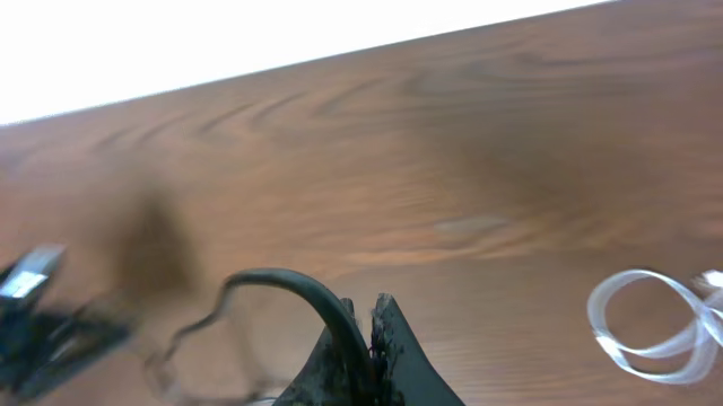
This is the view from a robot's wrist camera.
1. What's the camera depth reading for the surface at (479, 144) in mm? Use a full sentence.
From the lens, the surface at (479, 144) is about 483 millimeters away.
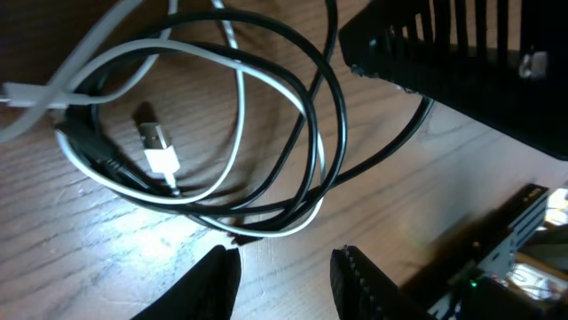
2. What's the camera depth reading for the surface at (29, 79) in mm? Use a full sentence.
From the lens, the surface at (29, 79) is about 117 millimeters away.
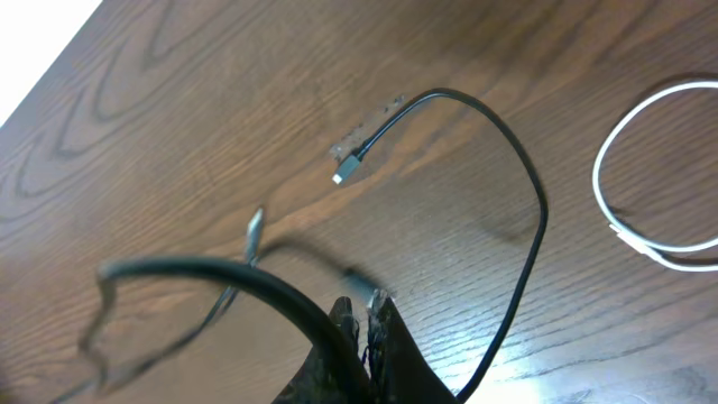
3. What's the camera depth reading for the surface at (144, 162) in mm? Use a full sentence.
From the lens, the surface at (144, 162) is about 397 millimeters away.
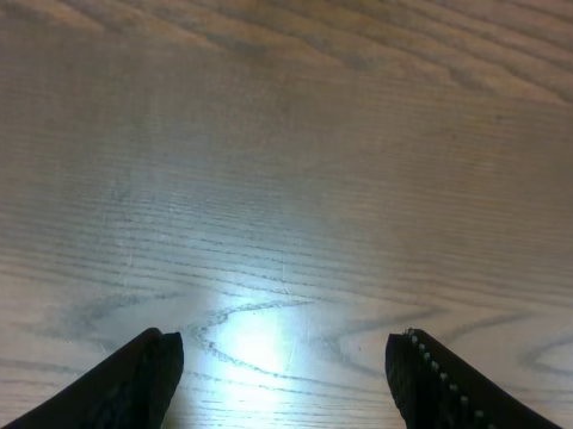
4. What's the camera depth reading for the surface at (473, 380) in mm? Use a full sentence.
From the lens, the surface at (473, 380) is about 68 millimeters away.
